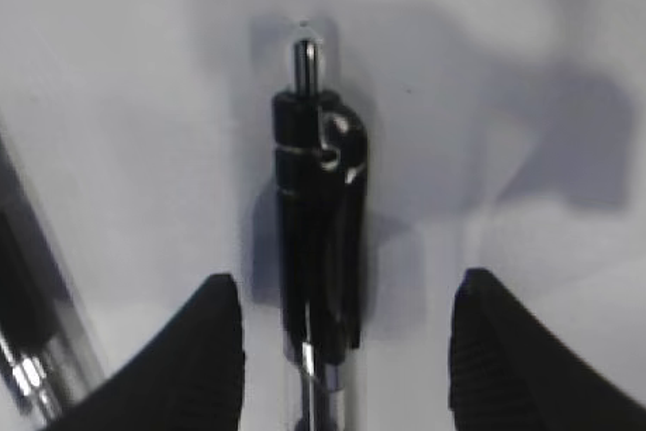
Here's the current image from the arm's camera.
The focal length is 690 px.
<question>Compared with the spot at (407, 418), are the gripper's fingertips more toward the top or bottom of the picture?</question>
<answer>top</answer>
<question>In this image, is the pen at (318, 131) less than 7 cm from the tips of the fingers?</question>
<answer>yes</answer>
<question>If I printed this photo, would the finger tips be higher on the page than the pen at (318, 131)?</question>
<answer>no</answer>
